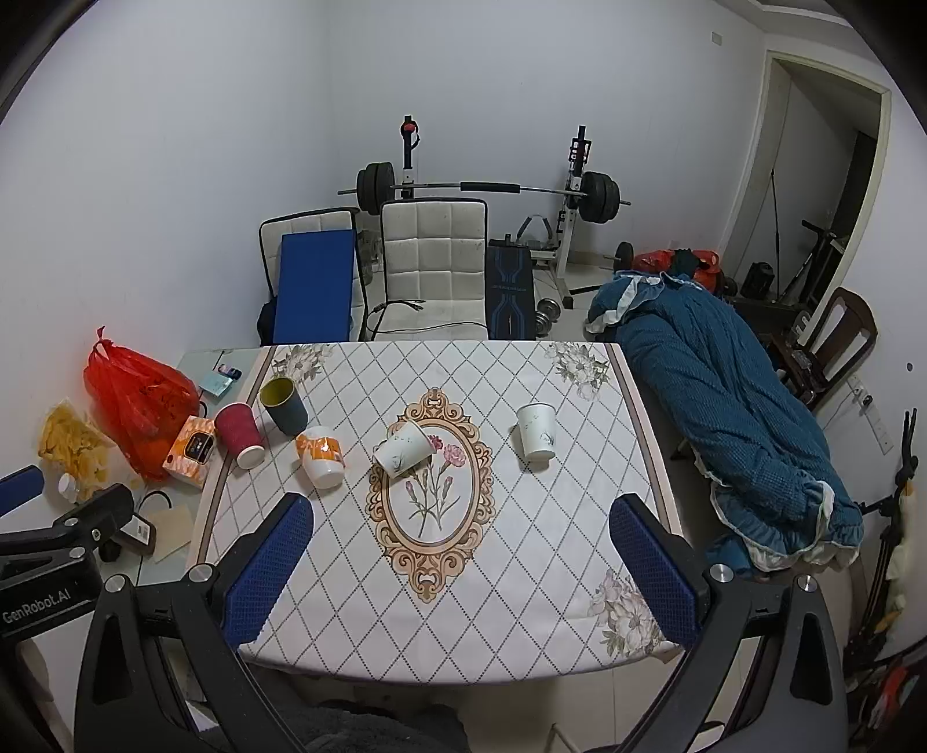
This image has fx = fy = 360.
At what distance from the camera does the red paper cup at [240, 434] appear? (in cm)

56.8 cm from the camera.

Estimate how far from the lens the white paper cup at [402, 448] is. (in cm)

The camera is 57.2 cm from the white paper cup at [402, 448].

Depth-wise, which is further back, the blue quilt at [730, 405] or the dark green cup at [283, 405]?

It's the blue quilt.

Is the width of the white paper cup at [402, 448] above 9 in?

no

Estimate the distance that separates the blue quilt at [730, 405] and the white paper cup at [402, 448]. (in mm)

Just about 1268 mm.

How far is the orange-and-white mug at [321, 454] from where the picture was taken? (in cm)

Maybe 55.1 cm.

